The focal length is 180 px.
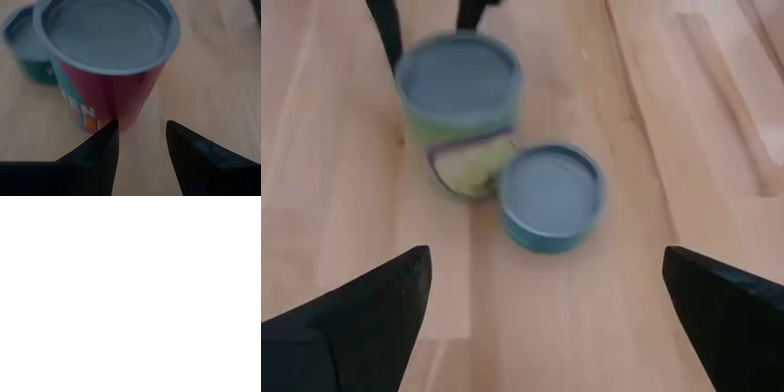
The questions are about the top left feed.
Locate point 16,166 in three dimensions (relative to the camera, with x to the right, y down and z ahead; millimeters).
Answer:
(-23, 14, 34)

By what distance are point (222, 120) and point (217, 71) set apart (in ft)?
0.188

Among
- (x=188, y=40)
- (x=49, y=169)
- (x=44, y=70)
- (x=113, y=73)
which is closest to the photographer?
(x=49, y=169)

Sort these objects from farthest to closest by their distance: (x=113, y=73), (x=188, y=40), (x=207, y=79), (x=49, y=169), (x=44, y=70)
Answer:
(x=188, y=40)
(x=207, y=79)
(x=44, y=70)
(x=113, y=73)
(x=49, y=169)

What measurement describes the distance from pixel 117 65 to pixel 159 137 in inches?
3.72

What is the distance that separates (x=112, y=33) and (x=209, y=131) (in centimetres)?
12.8

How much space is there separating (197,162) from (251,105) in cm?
15.2

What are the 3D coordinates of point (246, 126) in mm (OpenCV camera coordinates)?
(113, 27, 170)

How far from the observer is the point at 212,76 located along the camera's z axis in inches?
7.48

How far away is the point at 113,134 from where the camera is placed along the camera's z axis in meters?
0.085

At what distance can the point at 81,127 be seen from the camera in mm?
136

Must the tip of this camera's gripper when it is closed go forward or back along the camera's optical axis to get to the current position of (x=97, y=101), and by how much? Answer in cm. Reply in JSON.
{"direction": "back", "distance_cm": 2.3}

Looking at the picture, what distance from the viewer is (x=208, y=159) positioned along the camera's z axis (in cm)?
6.2

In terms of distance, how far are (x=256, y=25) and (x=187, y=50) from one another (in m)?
0.128

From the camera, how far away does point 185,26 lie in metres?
0.217

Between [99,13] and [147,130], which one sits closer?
[99,13]

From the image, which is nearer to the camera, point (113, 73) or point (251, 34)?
point (113, 73)

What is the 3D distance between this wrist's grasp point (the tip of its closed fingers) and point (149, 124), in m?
0.045

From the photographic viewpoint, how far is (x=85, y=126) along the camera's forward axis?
0.423 feet

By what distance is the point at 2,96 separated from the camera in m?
0.142

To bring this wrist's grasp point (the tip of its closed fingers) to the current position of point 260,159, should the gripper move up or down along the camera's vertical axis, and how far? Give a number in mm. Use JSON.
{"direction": "down", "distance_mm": 35}

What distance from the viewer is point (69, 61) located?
0.222 feet

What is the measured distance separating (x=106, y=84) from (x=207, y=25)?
20.7 cm

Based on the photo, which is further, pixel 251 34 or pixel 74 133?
pixel 251 34

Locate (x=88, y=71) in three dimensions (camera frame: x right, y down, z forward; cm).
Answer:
(-1.6, -1.0, 6.7)

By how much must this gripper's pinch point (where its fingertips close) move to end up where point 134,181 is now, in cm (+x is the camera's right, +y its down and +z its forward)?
(-0.6, 4.2, 2.2)

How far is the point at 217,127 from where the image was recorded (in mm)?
164
